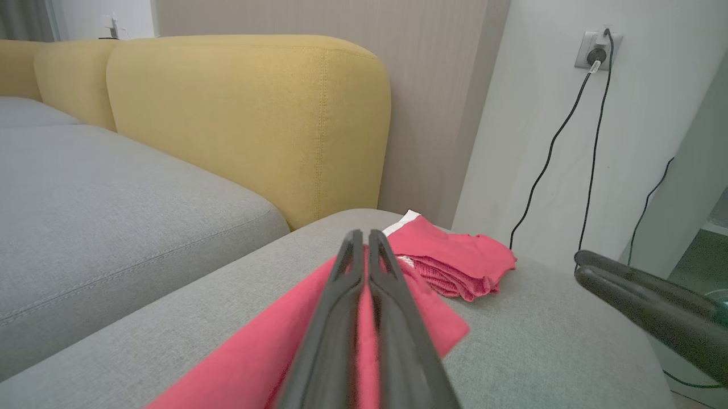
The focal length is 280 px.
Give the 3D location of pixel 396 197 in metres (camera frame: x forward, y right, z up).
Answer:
(0.862, 0.097, 0.061)

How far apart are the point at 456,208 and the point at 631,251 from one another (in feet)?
1.701

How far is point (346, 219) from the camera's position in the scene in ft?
1.705

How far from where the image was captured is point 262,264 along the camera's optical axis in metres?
0.357

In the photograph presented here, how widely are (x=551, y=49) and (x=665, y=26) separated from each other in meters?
0.246

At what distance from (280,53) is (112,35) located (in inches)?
68.06

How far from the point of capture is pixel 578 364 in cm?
26.4

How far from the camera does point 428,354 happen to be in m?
0.060

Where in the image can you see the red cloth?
[256,364]

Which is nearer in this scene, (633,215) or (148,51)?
(633,215)

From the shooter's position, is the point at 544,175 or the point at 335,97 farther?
the point at 544,175

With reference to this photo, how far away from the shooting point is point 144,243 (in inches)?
16.35

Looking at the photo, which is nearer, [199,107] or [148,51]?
[199,107]

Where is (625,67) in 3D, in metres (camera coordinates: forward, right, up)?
(0.679, 0.667, 0.387)

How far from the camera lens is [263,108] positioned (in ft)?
1.989

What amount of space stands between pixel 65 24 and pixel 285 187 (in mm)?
2695

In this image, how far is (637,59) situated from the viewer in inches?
26.04

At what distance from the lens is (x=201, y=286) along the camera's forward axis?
1.040 ft
